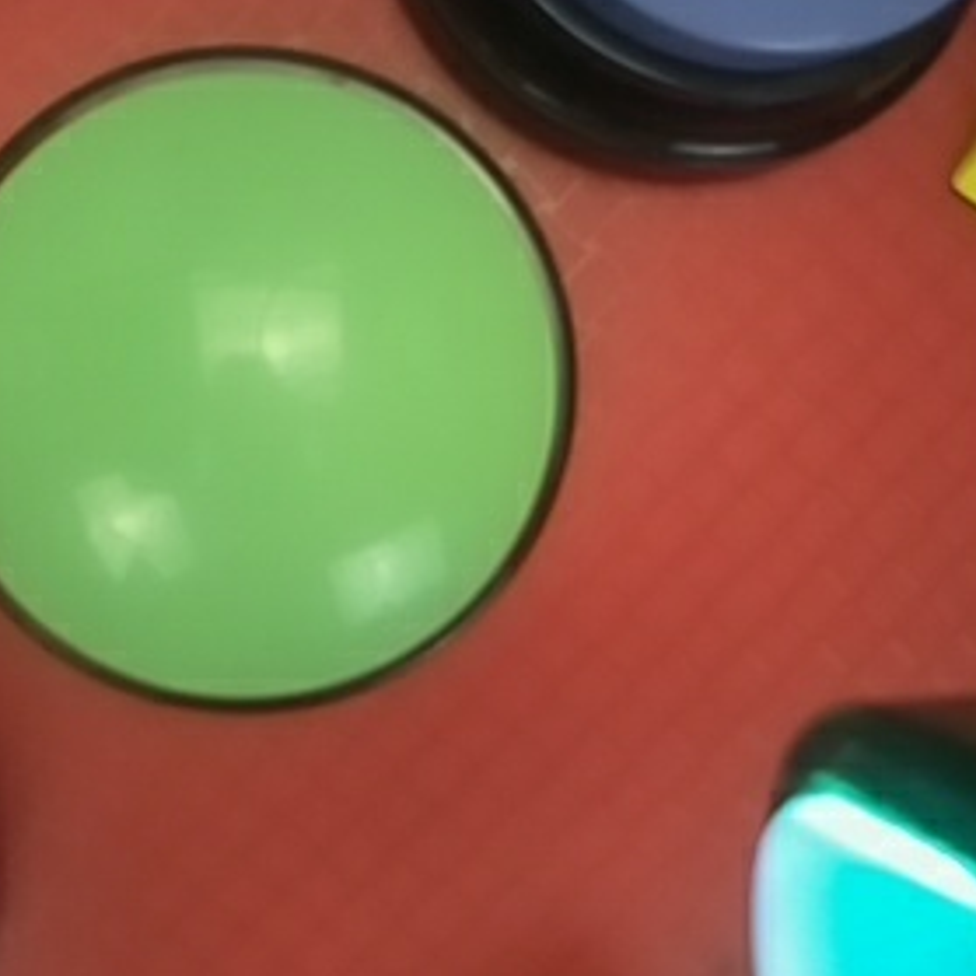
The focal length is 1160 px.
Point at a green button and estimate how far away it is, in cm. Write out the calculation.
Position in the image: (246, 383)
Edge pixels: (244, 54), (244, 701)
Apparent span = 701 − 54 = 647 px
Physical span ≈ 7.3 cm
Distance from the camera = focal length × physical span / apparent span = 1160 × 7.3 / 647 = 13.1 cm
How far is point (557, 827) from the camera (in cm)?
17.1
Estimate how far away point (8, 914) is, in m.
0.17
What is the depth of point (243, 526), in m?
0.13
